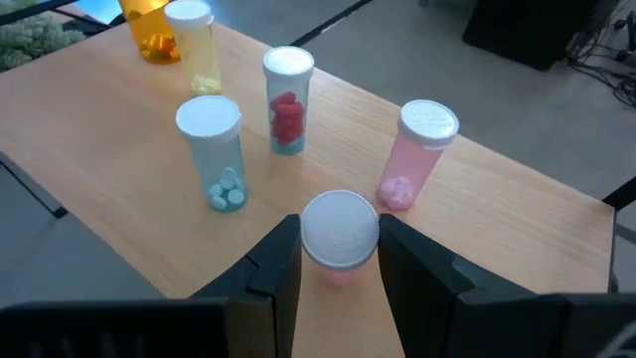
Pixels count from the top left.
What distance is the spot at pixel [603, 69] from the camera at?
2.16 m

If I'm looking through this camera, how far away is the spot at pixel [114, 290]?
0.30 m

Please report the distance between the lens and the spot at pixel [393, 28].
2.35 m

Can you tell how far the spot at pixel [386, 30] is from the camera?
2.32 m

